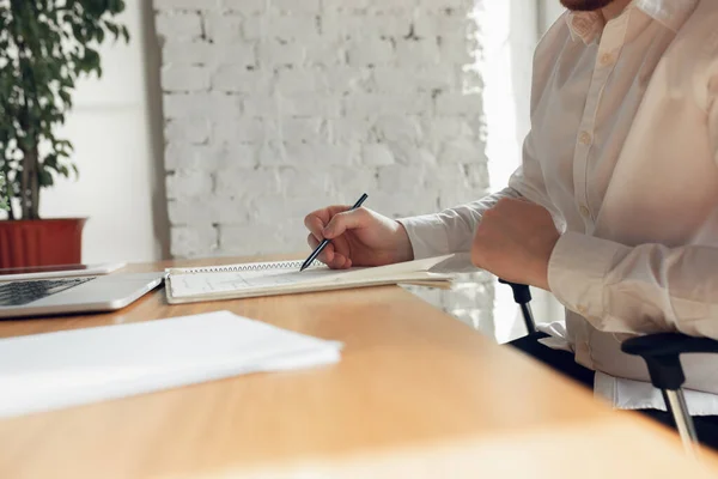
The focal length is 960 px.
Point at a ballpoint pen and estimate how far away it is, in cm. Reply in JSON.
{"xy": [327, 241], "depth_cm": 115.8}
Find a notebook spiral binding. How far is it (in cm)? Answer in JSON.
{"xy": [255, 267], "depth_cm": 120.4}
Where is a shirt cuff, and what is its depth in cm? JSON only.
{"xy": [582, 273], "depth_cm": 92.3}
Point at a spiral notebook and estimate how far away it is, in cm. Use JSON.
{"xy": [292, 279], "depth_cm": 104.3}
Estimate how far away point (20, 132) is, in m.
1.742
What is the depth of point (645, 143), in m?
0.999
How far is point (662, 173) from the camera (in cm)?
99.6
